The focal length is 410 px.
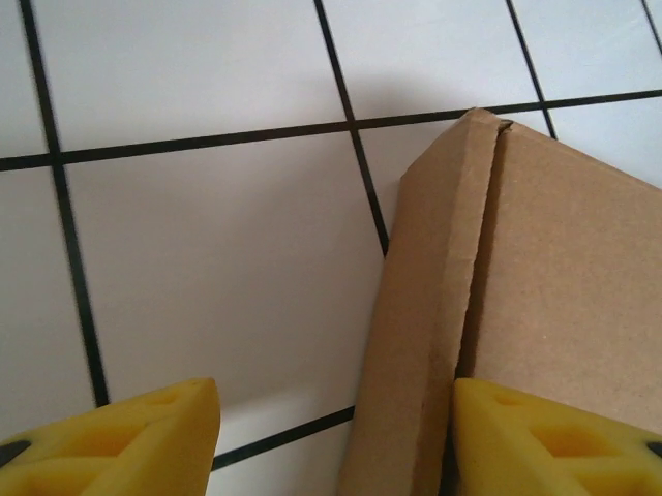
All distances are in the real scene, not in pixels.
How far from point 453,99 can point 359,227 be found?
7.5 centimetres

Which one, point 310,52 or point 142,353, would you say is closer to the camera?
point 142,353

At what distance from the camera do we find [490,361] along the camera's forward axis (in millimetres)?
102

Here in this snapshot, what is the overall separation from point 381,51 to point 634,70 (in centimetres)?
15.0

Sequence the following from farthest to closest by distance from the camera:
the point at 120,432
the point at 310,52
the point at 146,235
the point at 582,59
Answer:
the point at 582,59, the point at 310,52, the point at 146,235, the point at 120,432

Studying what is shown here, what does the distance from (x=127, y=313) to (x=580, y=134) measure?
0.21m

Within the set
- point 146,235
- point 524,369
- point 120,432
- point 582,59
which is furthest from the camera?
point 582,59

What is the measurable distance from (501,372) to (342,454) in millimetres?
61

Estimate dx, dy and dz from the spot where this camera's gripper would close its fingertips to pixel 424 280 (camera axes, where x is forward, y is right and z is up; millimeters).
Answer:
(17, 24, 26)

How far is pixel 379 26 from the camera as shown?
0.17 m

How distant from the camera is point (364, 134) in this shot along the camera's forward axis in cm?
15.7

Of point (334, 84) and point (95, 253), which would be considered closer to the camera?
point (95, 253)

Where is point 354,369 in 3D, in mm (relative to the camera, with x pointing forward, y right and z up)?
(139, 9, -41)

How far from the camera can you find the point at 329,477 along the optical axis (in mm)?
130

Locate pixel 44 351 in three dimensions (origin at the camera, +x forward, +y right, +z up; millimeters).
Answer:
(113, -79, -28)

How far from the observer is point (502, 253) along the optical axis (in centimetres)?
10.7

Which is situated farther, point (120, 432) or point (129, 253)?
point (129, 253)

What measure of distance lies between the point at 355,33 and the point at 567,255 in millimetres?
117

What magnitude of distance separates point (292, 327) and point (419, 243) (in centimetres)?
5.0

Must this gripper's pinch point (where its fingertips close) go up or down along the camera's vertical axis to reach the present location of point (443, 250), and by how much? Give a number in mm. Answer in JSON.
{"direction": "up", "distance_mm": 34}

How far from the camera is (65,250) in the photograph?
11.9 cm

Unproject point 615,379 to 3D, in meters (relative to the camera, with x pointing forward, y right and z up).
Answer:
(0.115, 0.081, -0.037)

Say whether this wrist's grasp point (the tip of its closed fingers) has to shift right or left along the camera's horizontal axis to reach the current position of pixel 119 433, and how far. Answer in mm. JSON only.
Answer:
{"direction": "left", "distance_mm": 39}

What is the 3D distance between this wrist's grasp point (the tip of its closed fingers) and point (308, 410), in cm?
4.3

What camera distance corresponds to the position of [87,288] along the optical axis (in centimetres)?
11.9

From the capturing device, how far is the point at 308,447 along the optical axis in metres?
0.13

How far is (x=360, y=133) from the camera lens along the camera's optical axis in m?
0.16
